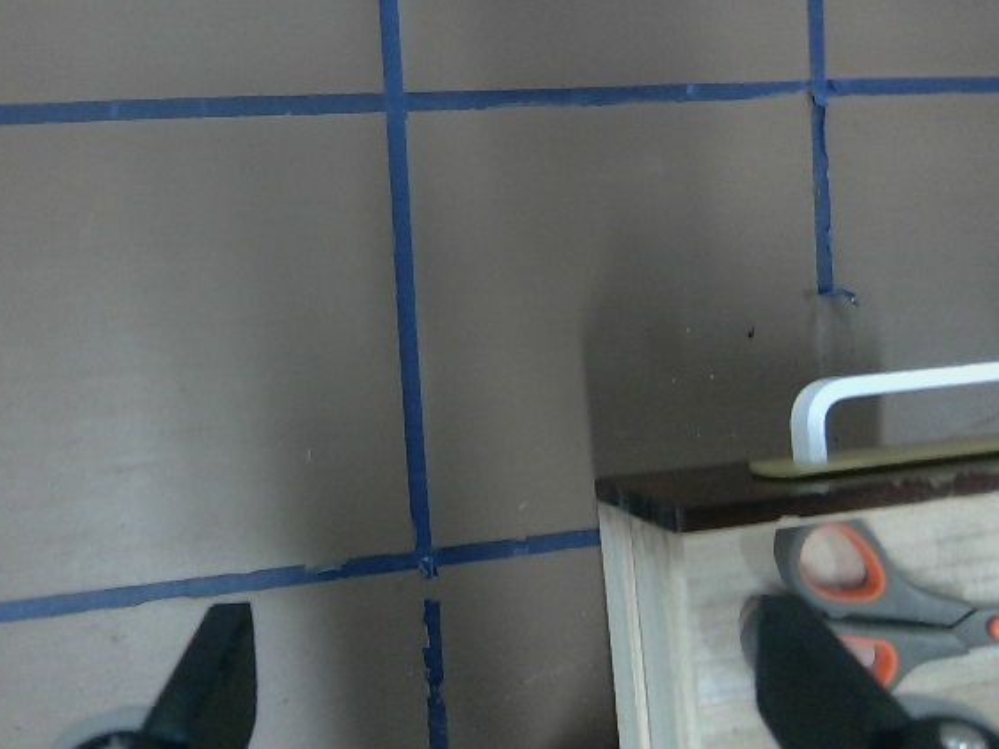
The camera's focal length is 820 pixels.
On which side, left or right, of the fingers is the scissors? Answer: right
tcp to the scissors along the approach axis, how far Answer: about 186 millimeters
